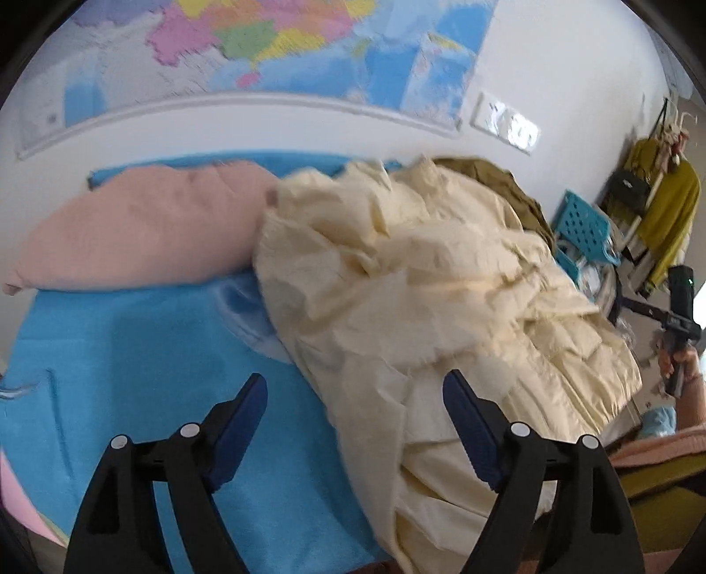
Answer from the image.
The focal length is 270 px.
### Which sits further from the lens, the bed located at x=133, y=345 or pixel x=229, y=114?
Pixel x=229, y=114 is the farther one.

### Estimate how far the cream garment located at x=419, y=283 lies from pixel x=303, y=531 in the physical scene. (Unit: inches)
They're about 8.3 in apart.

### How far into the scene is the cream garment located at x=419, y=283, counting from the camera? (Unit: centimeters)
Roughly 22.9 cm from the viewpoint.

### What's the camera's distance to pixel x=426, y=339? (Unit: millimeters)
187 mm from the camera.

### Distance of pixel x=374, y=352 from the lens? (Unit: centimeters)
17.3 cm from the camera.

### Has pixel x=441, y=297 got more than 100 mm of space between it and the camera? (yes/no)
Yes

